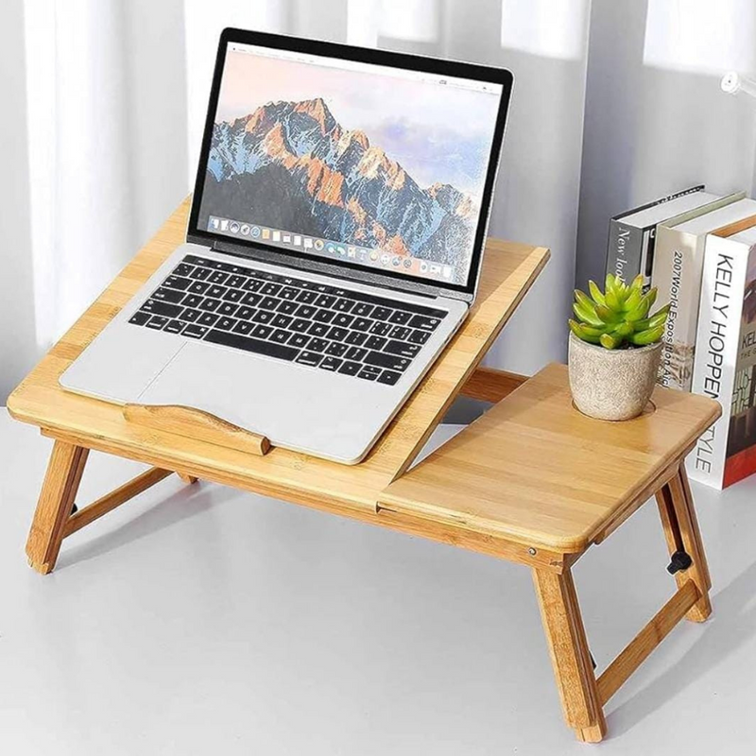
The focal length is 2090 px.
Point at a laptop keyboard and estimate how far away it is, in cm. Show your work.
Pixel: (290, 319)
Edges: (151, 294), (423, 342)
Span in pixels = √((423 - 151)² + (342 - 294)²) = 276 px
Actual span ≈ 26.6 cm
Depth = focal length · actual span / span in pixels = 2090 · 26.6 / 276 = 201.4 cm
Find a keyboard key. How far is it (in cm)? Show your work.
Pixel: (251, 344)
Edges: (207, 335), (296, 354)
Span in pixels = √((296 - 207)² + (354 - 335)²) = 91 px
Actual span ≈ 8.7 cm
Depth = focal length · actual span / span in pixels = 2090 · 8.7 / 91 = 199.8 cm
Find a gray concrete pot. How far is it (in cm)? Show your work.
Pixel: (611, 379)
Edges: (570, 378), (655, 380)
Span in pixels = √((655 - 570)² + (380 - 378)²) = 85 px
Actual span ≈ 7.8 cm
Depth = focal length · actual span / span in pixels = 2090 · 7.8 / 85 = 191.8 cm
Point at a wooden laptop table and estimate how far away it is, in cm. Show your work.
Pixel: (421, 494)
Edges: (13, 392), (694, 517)
Span in pixels = √((694 - 13)² + (517 - 392)²) = 692 px
Actual span ≈ 63.2 cm
Depth = focal length · actual span / span in pixels = 2090 · 63.2 / 692 = 190.9 cm
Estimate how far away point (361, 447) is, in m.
1.879
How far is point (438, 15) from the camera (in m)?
2.332
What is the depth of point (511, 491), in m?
1.843
